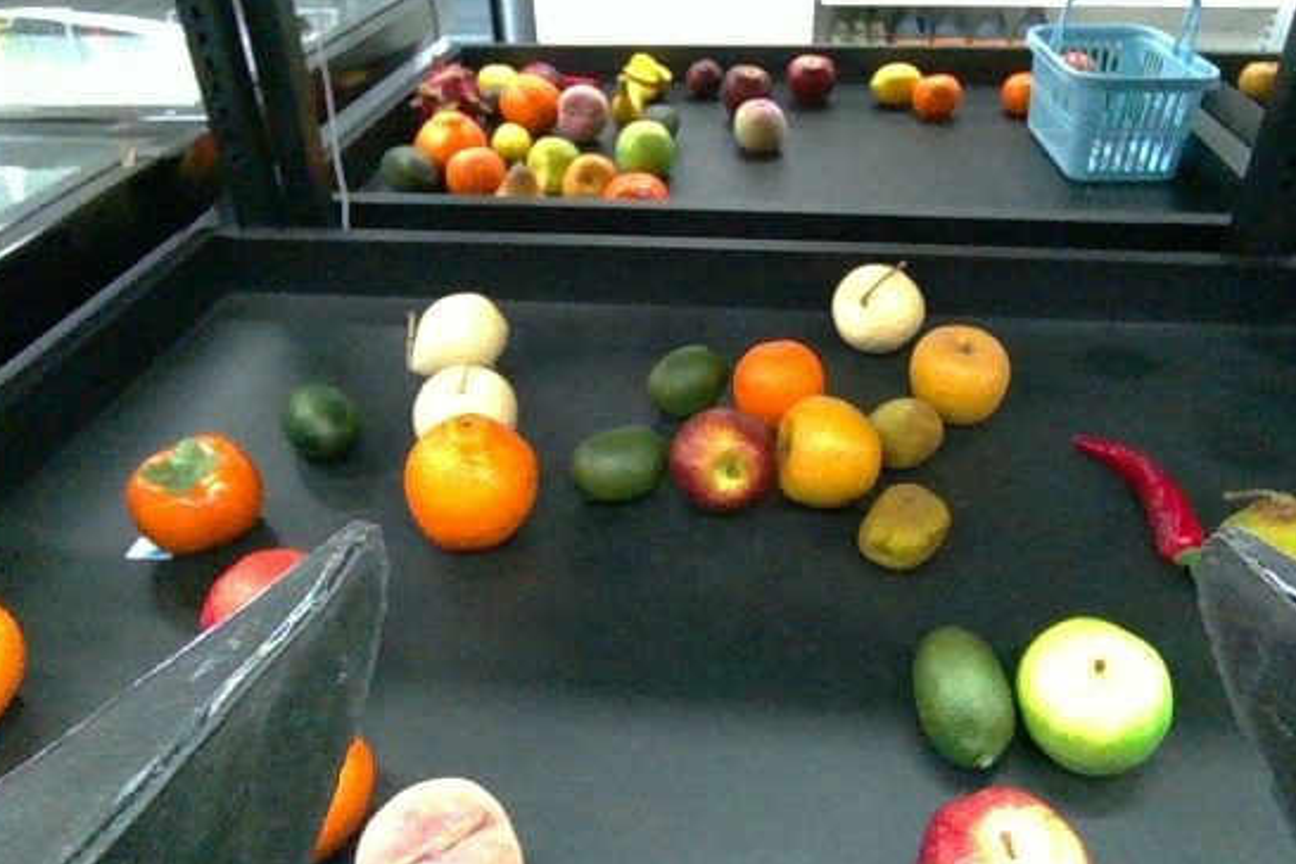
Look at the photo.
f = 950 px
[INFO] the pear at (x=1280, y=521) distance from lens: 23.9 in
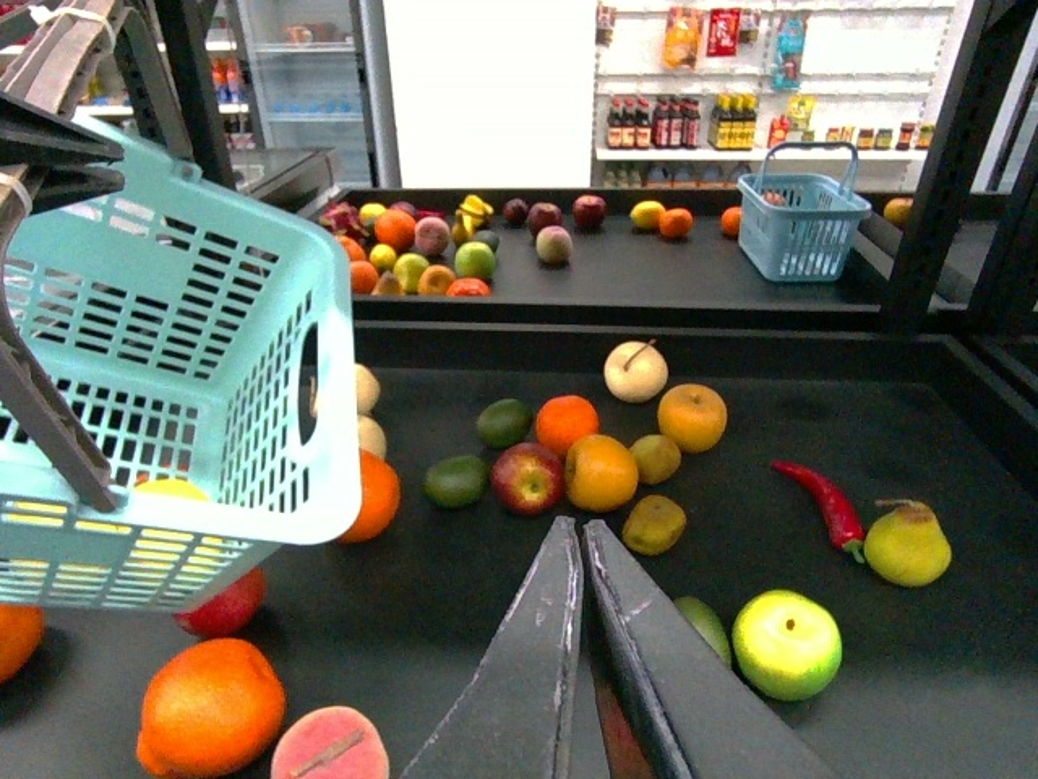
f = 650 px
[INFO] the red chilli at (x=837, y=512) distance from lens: 26.9 in
